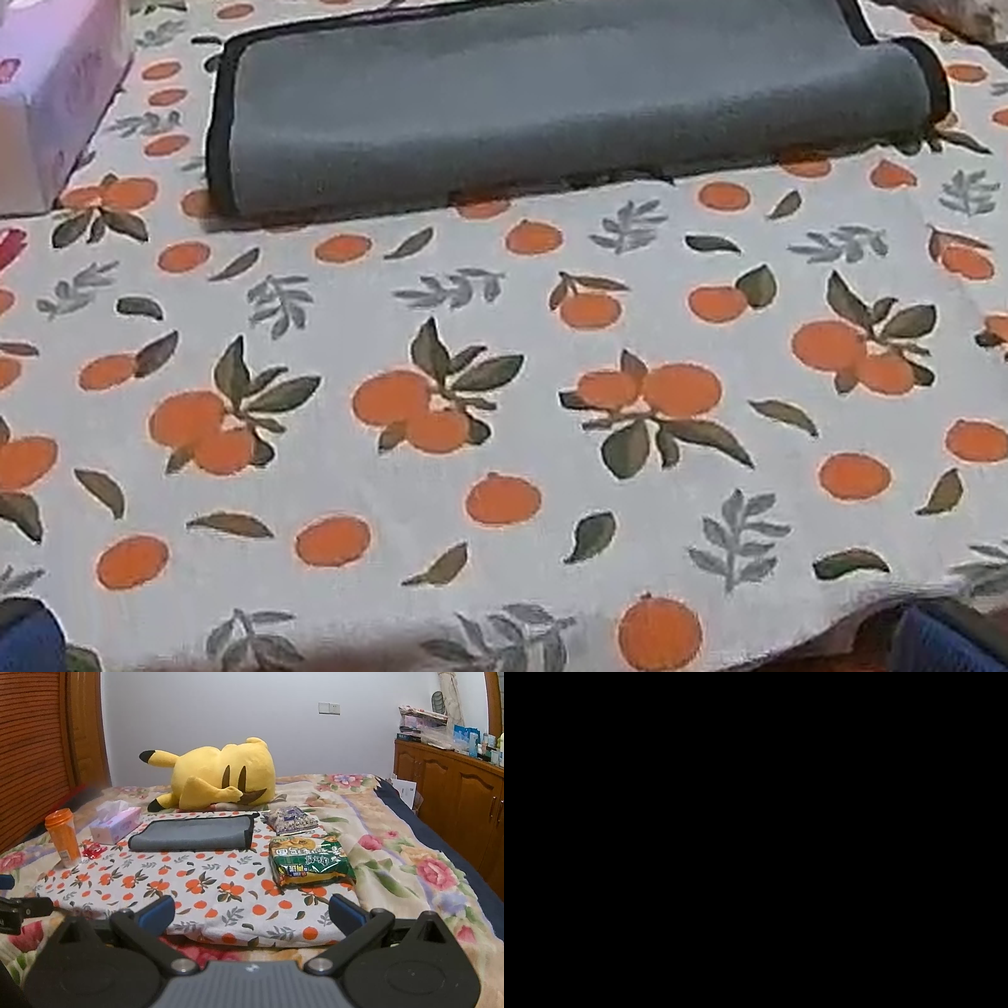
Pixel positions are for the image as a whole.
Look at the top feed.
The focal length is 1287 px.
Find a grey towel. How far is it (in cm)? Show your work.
Pixel: (564, 96)
Edge pixels: (208, 129), (916, 35)
Size in pixels = √((916 − 208)² + (129 − 35)²) = 714 px
Physical size ≈ 30.2 cm
Distance from the camera = focal length × physical size ÷ size in pixels = 1287 × 30.2 ÷ 714 = 54.4 cm
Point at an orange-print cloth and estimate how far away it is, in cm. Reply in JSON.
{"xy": [478, 432], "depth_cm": 38.6}
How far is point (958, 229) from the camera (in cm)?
46.0
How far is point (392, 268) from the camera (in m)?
0.46
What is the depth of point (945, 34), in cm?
60.9
